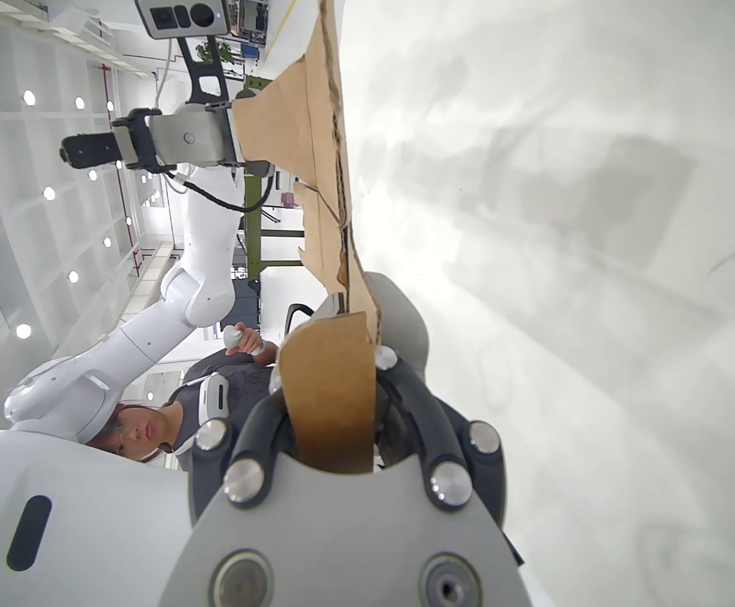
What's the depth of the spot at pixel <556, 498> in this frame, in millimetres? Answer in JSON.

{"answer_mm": 209}

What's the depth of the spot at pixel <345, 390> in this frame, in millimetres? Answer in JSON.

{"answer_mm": 78}

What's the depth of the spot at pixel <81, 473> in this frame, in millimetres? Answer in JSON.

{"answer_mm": 284}

